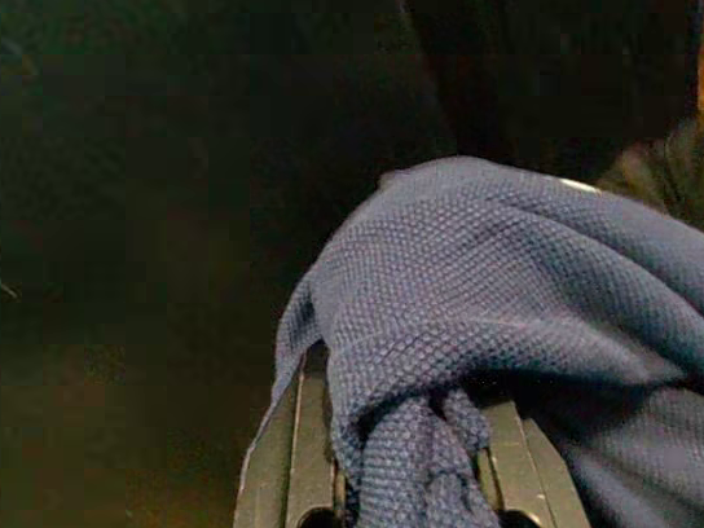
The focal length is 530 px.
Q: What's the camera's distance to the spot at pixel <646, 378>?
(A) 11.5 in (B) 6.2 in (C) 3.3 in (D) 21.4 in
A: (C)
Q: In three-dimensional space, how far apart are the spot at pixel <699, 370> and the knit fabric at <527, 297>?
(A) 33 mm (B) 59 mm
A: (A)
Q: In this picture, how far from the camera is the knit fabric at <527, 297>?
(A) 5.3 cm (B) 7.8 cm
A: (B)
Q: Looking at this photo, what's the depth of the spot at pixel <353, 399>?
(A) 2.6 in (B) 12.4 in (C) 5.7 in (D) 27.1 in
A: (A)
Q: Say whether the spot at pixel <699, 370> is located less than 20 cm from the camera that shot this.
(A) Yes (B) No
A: (A)
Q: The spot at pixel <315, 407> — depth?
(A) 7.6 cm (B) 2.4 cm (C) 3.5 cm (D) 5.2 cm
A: (A)
